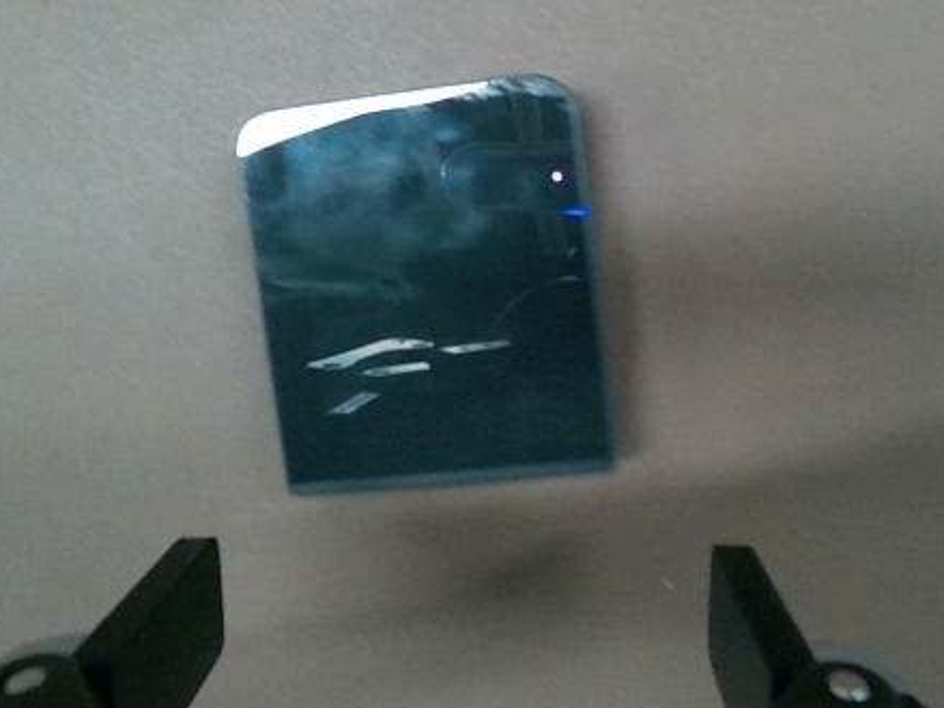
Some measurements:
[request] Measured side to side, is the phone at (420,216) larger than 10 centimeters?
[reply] No.
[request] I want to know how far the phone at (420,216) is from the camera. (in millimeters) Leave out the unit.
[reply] 185
